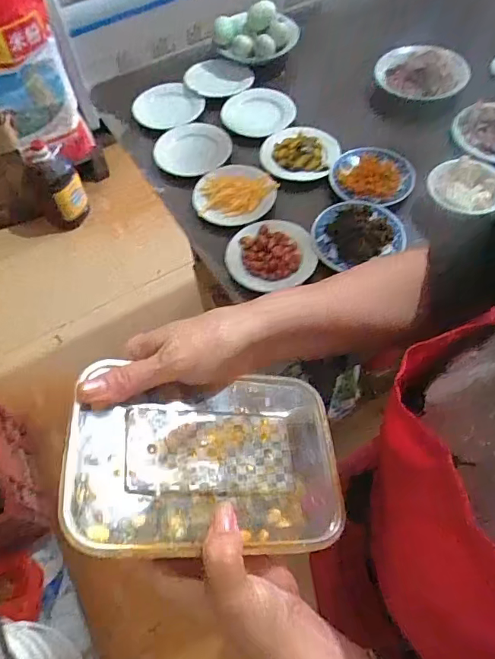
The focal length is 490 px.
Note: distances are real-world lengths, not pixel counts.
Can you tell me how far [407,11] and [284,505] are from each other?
42.36 inches

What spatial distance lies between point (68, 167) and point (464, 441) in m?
1.507

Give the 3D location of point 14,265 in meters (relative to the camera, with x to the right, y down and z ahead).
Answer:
(-0.763, -0.208, 1.600)

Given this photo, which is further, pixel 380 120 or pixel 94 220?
pixel 94 220

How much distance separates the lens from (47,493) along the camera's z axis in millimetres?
1113

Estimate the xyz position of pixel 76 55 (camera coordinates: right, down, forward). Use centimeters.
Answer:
(-46.6, -74.8, 134.1)

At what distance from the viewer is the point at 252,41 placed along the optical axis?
0.834 meters

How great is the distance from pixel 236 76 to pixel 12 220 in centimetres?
104.0

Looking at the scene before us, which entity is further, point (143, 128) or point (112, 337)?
point (112, 337)

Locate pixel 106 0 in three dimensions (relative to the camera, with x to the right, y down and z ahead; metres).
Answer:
(-0.371, -0.864, 1.293)

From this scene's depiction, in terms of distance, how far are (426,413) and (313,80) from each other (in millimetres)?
865

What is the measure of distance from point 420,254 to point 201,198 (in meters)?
0.403

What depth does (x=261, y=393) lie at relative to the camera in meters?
0.339

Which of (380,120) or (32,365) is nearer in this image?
(380,120)

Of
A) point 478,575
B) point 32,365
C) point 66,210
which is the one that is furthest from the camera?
point 66,210

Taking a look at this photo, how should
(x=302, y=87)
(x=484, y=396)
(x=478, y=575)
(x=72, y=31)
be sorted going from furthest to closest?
(x=72, y=31), (x=302, y=87), (x=484, y=396), (x=478, y=575)

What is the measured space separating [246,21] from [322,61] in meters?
0.179

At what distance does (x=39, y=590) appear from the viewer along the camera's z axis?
1089 mm

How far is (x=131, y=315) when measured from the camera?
5.087 ft

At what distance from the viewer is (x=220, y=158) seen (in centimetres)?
82.0

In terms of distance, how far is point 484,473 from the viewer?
272mm

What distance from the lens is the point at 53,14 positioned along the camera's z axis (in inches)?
48.58

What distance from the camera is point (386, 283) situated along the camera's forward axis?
0.398 m
